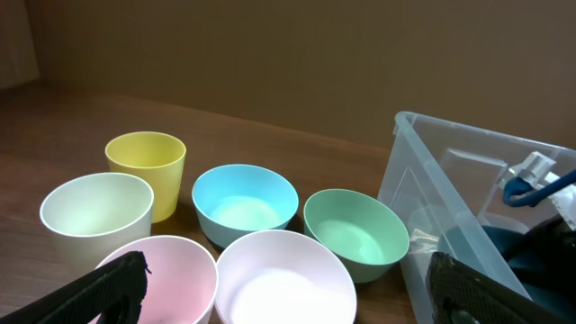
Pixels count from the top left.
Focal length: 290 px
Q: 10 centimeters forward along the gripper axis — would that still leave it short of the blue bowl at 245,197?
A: Yes.
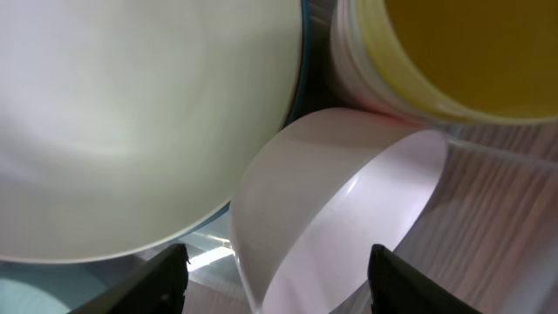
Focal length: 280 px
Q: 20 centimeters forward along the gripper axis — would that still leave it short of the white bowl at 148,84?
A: No.
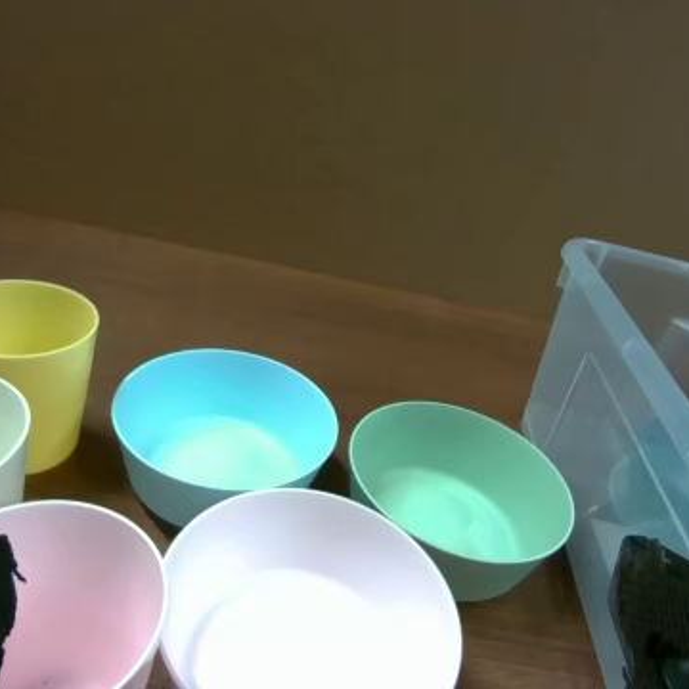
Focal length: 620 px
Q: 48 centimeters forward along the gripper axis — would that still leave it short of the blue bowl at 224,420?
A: No.
